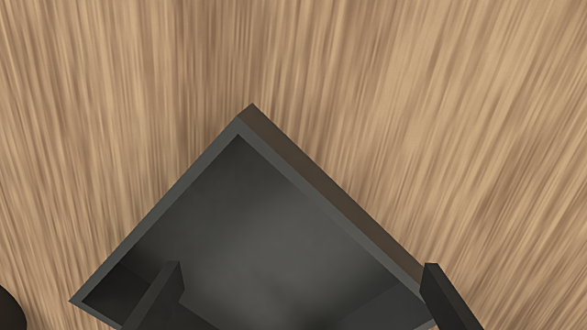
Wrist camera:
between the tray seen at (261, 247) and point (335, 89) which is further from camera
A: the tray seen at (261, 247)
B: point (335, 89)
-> A
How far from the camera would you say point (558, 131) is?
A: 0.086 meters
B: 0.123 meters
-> B
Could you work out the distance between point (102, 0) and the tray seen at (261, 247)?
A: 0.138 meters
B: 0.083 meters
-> A
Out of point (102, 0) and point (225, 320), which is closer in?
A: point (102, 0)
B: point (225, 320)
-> A
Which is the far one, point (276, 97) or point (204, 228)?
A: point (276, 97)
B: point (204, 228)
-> B
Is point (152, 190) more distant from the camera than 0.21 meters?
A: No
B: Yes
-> A
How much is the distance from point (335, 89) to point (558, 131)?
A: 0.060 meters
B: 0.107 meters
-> B
